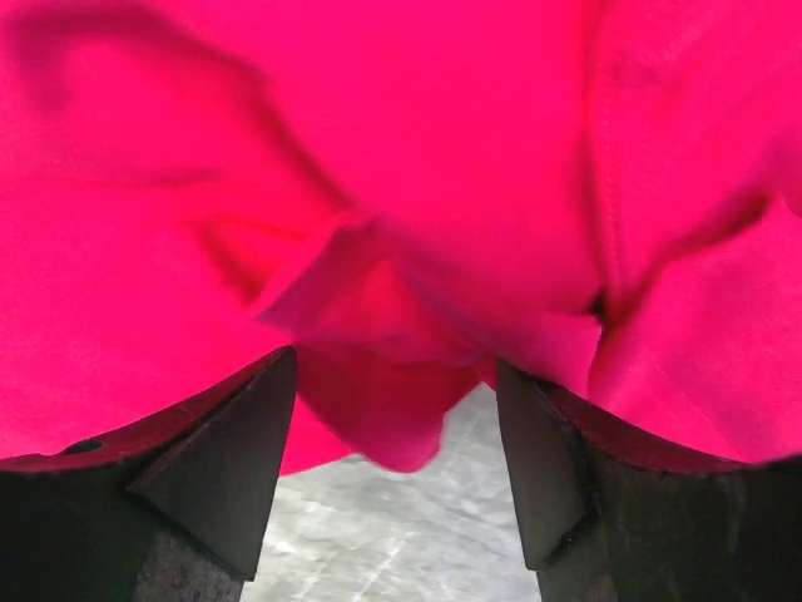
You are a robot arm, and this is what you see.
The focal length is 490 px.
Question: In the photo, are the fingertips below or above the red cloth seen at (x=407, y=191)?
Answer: Below.

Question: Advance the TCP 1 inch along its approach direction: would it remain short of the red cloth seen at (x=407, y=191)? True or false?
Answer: False.

